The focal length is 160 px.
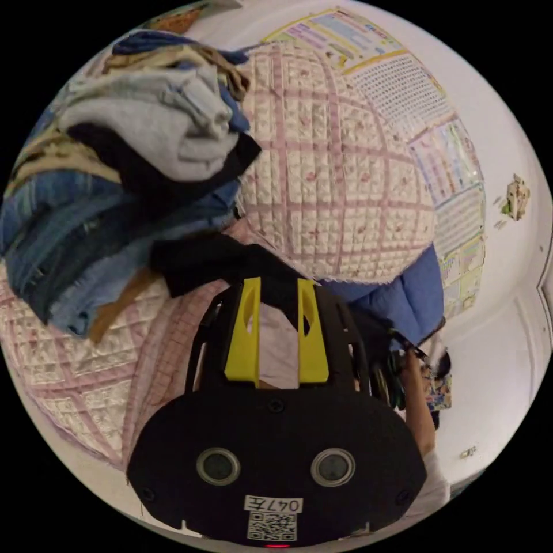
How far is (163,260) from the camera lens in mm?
257

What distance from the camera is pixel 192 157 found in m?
0.127

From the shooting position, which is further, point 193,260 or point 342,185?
point 342,185

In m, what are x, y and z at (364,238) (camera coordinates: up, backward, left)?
(0.147, -0.492, -0.285)

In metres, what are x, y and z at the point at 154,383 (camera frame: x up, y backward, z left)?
(-0.171, -0.189, 0.210)

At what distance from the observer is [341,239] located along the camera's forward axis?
0.490 metres

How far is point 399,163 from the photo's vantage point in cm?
36.0

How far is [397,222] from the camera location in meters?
0.466

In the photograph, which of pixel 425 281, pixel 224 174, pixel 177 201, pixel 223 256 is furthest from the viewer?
pixel 425 281

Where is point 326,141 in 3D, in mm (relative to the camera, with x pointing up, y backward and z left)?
(392, -344, -133)

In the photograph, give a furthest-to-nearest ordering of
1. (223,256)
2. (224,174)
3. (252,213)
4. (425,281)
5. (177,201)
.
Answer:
1. (425,281)
2. (252,213)
3. (223,256)
4. (224,174)
5. (177,201)

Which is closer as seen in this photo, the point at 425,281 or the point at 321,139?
the point at 321,139

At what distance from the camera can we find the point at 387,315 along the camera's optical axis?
0.762 m

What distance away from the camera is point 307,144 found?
347 millimetres

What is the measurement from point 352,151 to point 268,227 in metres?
0.344

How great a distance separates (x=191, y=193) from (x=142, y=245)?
11.9 centimetres

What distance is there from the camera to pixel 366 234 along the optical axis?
485mm

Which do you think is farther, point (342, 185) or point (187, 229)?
point (342, 185)

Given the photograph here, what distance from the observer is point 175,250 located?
273mm

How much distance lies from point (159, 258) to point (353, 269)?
0.586 meters

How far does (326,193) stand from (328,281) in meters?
0.318

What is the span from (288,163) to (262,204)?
0.444 ft

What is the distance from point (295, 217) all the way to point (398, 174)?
390 millimetres
